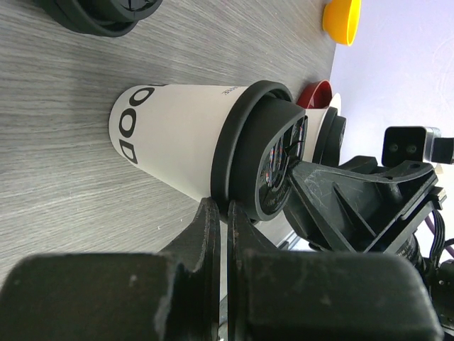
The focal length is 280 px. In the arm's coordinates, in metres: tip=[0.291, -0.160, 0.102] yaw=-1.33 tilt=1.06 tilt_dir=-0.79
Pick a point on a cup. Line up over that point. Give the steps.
Cup: at (177, 142)
Going straight down, the gripper lands at: (188, 195)
Offset right in the picture ≈ 0.004 m
Offset up in the picture ≈ 0.029 m
Picture right, in the arm's axes = (cos(yaw), sin(yaw)) = (cos(-1.33), sin(-1.33)) = (0.238, -0.971)
Picture up, in the arm's axes = (-sin(yaw), cos(yaw)) = (0.971, 0.238)
Move = offset right · picture right + offset up · picture up = 0.004 · (0.238, -0.971) + 0.029 · (0.971, 0.238) = (0.029, 0.003) m
Target = tip + move = (0.291, -0.160) + (0.029, 0.003) = (0.320, -0.157) m
Length of the move = √(0.029² + 0.003²) = 0.029 m
Lined up already (within 0.02 m)? 0.029 ≥ 0.02, so no
